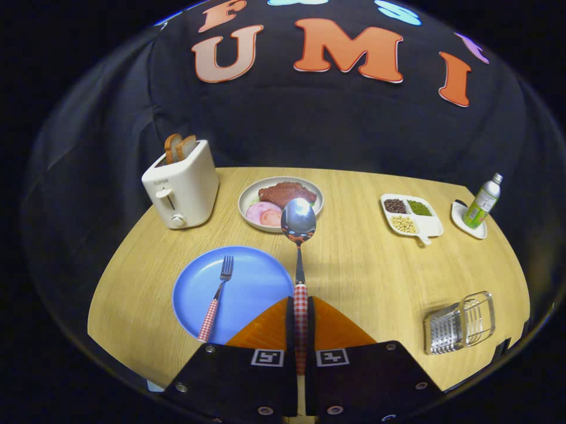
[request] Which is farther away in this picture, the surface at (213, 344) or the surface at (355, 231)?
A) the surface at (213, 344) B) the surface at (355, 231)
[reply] B
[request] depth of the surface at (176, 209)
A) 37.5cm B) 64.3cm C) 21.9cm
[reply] A
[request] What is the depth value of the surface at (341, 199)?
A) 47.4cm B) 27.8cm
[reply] A
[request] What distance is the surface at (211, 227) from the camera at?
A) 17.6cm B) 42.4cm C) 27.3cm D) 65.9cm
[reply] B
